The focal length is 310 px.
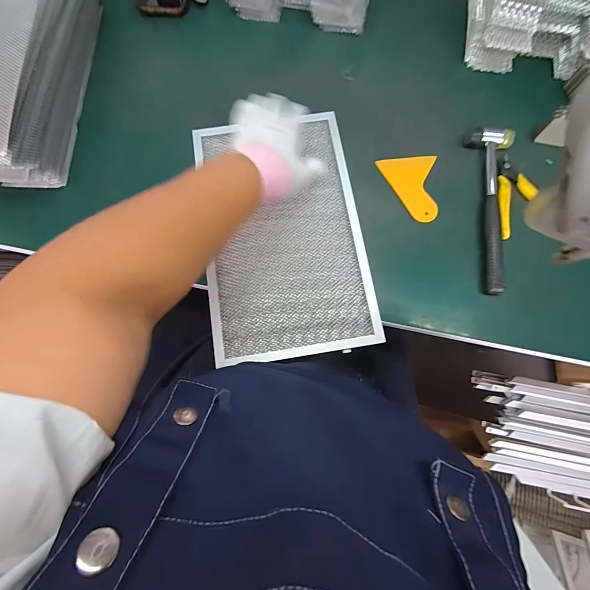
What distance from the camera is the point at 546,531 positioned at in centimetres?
58.8

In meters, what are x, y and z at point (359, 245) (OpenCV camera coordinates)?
(0.084, -0.064, 0.408)

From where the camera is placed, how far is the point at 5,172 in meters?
0.400

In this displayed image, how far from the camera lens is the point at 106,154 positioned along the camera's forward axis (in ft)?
1.542

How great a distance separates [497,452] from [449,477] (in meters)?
0.434

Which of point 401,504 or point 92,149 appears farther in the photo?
point 92,149

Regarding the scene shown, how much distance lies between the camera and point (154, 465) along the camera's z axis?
15.3cm

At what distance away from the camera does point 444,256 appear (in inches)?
16.36

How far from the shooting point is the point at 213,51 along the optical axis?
50.8cm

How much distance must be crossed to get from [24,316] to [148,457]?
0.115 metres

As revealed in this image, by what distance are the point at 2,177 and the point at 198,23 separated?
0.385 metres

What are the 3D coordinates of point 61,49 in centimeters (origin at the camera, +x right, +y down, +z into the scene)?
(-32.0, -33.7, 42.7)

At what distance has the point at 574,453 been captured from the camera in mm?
453

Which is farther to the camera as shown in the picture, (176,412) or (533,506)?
(533,506)

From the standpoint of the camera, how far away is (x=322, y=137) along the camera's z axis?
44.8 centimetres

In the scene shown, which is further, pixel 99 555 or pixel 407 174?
pixel 407 174

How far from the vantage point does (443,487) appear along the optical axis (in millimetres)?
191

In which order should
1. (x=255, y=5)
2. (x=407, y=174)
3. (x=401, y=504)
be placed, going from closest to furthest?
(x=401, y=504) < (x=407, y=174) < (x=255, y=5)

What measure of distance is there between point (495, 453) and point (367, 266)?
408 mm

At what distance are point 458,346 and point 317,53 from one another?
0.705 meters

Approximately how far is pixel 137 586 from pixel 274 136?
1.335 ft

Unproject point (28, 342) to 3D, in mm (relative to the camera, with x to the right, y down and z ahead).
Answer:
(-155, 28, 181)

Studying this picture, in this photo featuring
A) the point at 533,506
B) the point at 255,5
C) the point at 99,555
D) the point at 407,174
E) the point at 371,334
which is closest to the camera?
the point at 99,555
